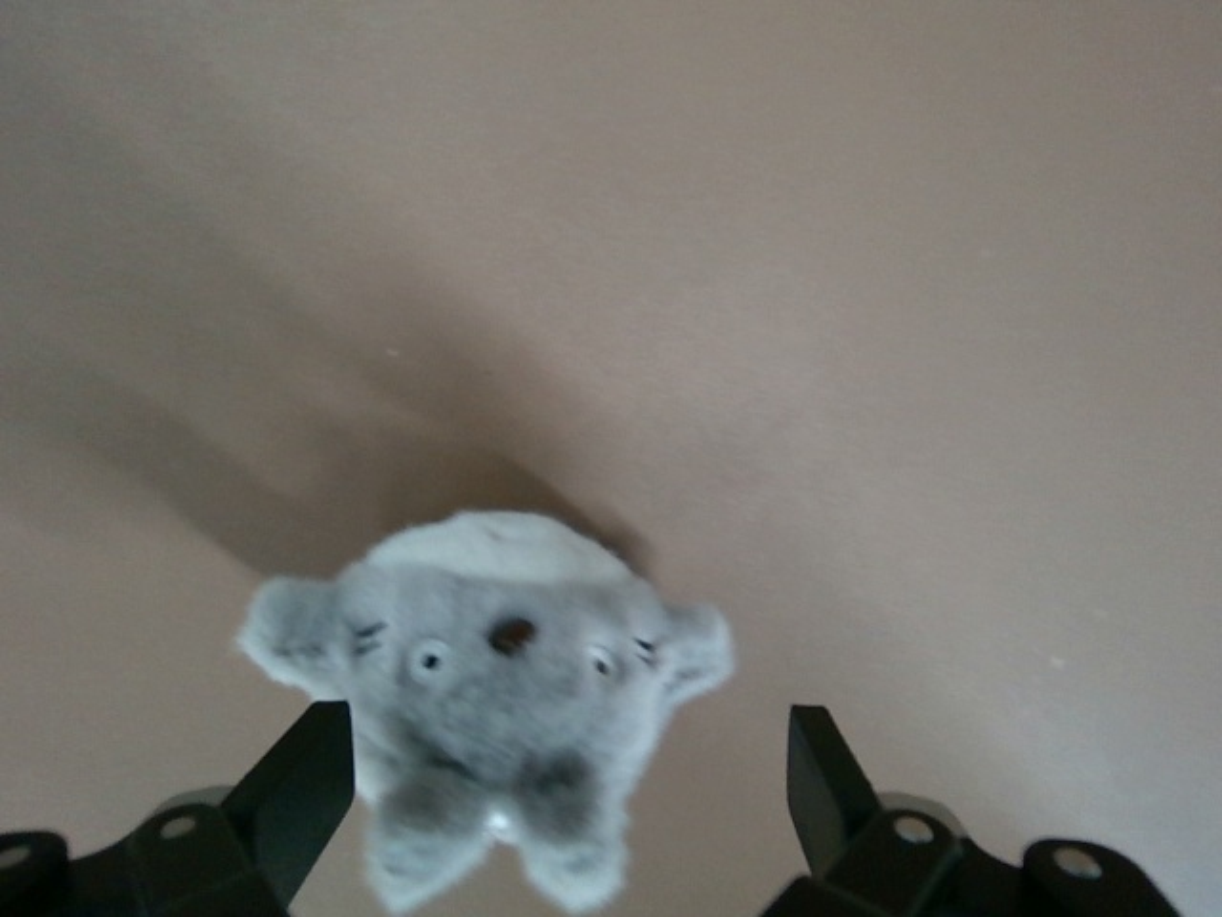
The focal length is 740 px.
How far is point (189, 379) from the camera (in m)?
0.190
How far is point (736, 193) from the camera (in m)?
0.201
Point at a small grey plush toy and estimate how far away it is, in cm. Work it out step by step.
Pixel: (510, 669)
Opposite edges: (252, 601), (629, 795)
Span in the image = sqrt((629 - 252)^2 + (795 - 601)^2) = 424 px
Actual span: about 10.0 cm
Depth = focal length * actual span / span in the image = 740 * 10.0 / 424 = 17.5 cm
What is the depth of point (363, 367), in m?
0.197
